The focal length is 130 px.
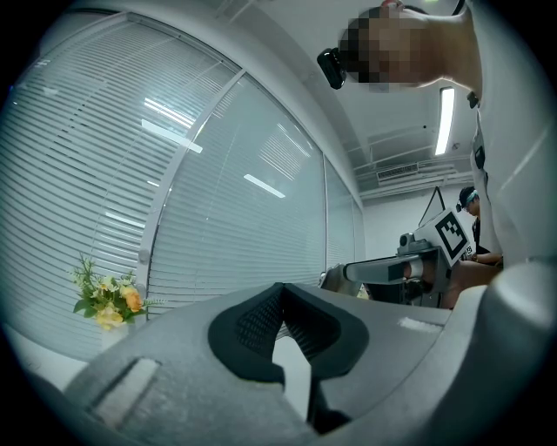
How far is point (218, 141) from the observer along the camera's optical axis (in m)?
0.49

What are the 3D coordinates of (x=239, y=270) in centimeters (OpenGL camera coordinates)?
(-15.8, -19.6, -49.5)

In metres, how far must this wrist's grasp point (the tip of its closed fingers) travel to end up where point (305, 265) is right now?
0.74

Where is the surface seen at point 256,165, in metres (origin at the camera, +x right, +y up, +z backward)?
(-0.117, 0.283, -0.633)

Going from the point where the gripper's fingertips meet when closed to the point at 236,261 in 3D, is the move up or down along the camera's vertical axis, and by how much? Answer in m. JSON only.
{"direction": "down", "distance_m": 0.105}

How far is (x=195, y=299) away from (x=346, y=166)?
2.71 meters

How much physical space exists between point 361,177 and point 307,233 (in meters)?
2.93

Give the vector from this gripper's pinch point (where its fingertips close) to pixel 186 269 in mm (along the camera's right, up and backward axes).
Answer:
(-304, -101, -246)

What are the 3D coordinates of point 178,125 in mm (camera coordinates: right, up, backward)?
(-382, 365, -360)

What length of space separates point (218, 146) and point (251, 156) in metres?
0.18

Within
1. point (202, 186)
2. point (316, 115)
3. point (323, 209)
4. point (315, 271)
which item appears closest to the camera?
point (202, 186)

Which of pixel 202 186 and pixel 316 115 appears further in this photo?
pixel 316 115

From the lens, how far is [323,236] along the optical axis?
1.04 meters

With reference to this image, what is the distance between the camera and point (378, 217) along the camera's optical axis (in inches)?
101.89

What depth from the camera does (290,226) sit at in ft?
2.47

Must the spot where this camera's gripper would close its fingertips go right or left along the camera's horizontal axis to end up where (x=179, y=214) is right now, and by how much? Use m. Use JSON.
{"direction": "left", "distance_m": 0.328}

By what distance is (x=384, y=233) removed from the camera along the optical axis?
7.859 ft

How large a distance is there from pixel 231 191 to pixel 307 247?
0.59 metres

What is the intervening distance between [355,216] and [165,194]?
241.9 centimetres

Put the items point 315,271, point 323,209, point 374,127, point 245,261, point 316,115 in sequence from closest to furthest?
1. point 245,261
2. point 315,271
3. point 323,209
4. point 316,115
5. point 374,127

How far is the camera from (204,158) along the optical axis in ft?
1.45

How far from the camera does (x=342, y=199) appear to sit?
159.7 cm

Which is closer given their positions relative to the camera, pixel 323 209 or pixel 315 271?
pixel 315 271

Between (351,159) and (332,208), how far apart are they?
2158 mm

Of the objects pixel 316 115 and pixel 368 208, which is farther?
pixel 368 208

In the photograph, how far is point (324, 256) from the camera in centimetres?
100.7

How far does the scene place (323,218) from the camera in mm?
1087
